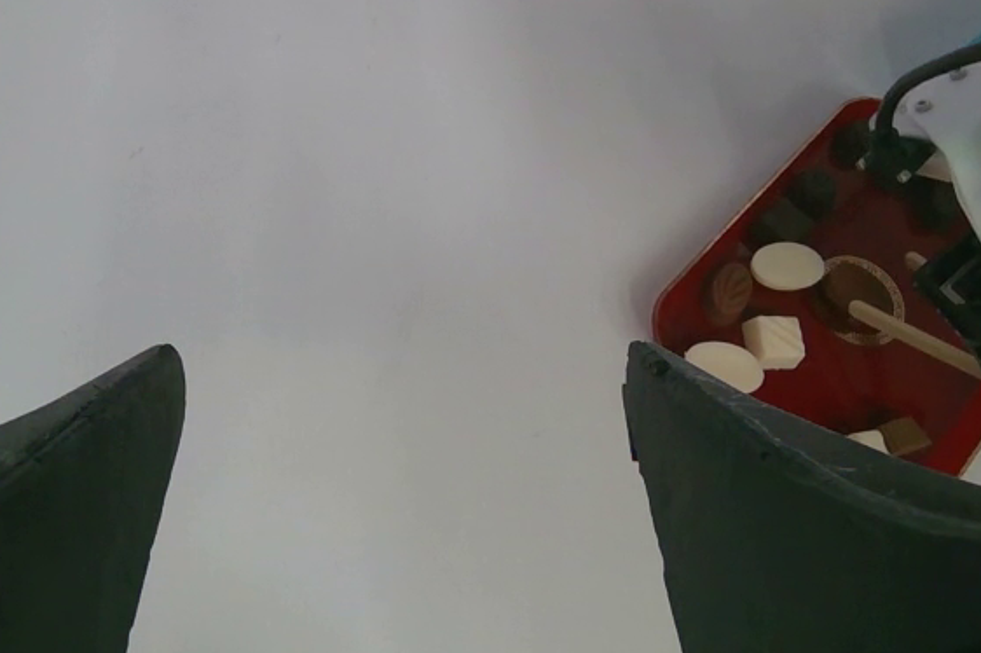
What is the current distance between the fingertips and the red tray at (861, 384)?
I'd put it at 14.1 inches.
